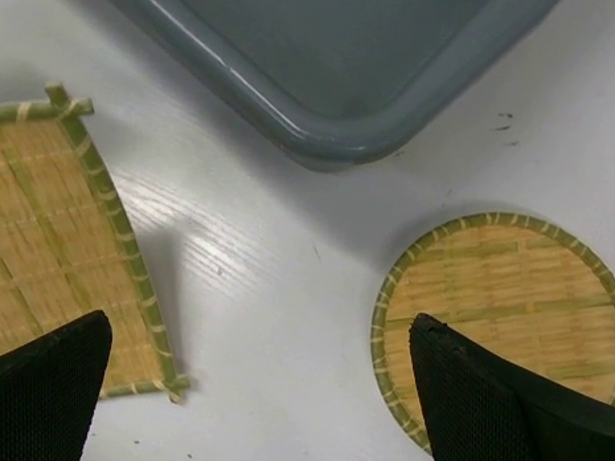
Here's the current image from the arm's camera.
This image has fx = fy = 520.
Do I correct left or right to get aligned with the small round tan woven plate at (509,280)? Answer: right
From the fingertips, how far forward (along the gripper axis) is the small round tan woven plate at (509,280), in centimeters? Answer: 13.8
